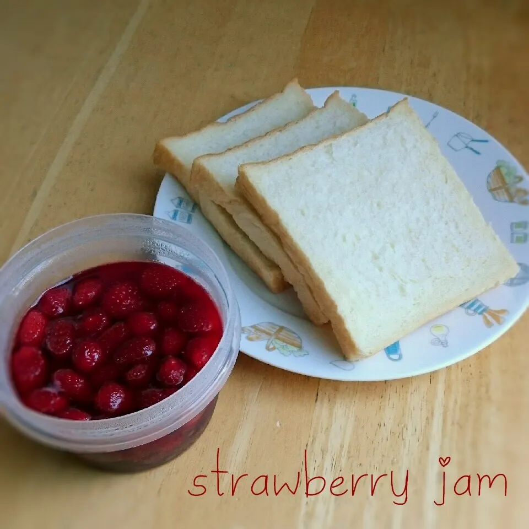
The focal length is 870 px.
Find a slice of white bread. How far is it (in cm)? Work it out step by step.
Position in the image: (378, 230)
Edges: (284, 157), (471, 298)
Size in pixels = sqrt((471 - 284)^2 + (298 - 157)^2) = 234 px
Actual size ≈ 11.5 cm
Depth = focal length * actual size / size in pixels = 870 * 11.5 / 234 = 42.8 cm
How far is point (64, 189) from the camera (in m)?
0.478
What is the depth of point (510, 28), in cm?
57.0
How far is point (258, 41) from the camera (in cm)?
56.2
